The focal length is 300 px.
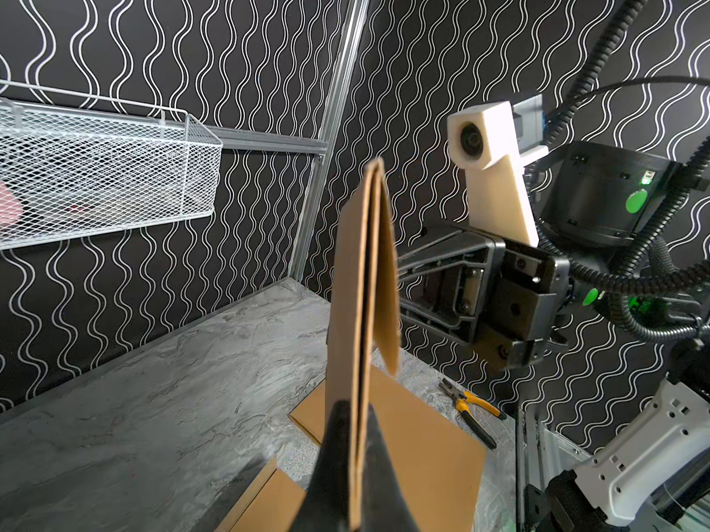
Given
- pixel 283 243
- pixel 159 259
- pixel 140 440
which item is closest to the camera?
pixel 140 440

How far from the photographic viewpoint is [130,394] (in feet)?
1.675

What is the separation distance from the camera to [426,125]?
71.5 centimetres

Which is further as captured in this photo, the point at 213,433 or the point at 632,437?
the point at 213,433

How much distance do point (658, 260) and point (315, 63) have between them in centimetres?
74.9

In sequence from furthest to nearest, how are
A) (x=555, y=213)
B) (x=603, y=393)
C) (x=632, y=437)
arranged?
1. (x=603, y=393)
2. (x=632, y=437)
3. (x=555, y=213)

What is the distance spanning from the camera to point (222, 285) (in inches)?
29.77

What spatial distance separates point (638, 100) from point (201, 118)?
78.3 centimetres

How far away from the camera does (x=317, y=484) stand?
66 mm

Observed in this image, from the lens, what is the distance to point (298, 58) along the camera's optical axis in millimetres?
664

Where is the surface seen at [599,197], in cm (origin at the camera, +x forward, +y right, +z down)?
(20.6, 17.1, -4.5)

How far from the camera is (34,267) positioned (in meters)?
0.423

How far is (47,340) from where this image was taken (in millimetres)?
469

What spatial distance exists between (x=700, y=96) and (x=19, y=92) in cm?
96.8

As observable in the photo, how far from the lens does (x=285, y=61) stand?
63.5 centimetres

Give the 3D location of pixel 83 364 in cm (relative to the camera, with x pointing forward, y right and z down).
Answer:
(53.0, -47.1, 15.9)

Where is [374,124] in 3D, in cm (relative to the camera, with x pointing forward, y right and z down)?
(78.7, 5.2, -35.8)

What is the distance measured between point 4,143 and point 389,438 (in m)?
0.641

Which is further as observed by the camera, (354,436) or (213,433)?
(213,433)

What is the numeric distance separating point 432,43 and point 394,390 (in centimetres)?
74.9

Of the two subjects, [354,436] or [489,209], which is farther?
[489,209]

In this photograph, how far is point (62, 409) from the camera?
1.518ft

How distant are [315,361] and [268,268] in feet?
1.079
